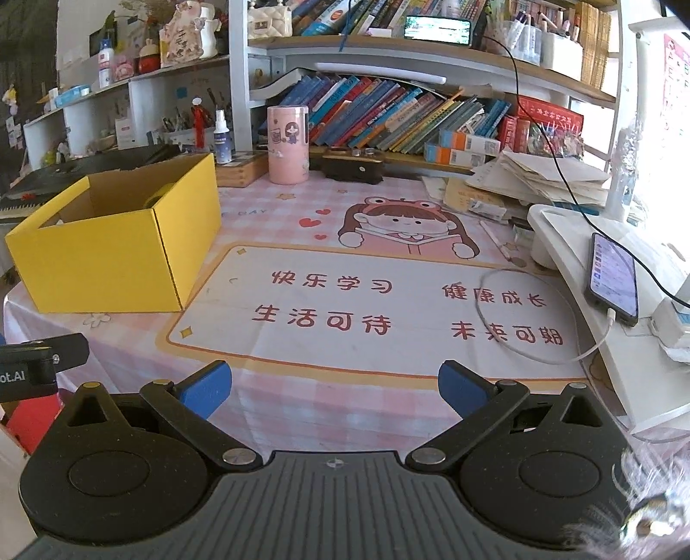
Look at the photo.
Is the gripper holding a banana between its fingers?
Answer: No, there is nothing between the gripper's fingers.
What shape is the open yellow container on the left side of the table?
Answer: It is a rectangular box shape.
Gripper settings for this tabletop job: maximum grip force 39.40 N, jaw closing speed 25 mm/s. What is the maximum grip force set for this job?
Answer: 39.40 N
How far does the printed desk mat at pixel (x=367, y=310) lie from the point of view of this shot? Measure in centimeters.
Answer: 33.3
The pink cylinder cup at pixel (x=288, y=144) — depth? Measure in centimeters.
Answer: 60.0
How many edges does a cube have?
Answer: 12 edges
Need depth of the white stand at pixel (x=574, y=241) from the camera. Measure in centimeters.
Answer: 34.0
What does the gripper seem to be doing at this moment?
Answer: It seems to be held open over the table without gripping anything, perhaps about to pick something up.
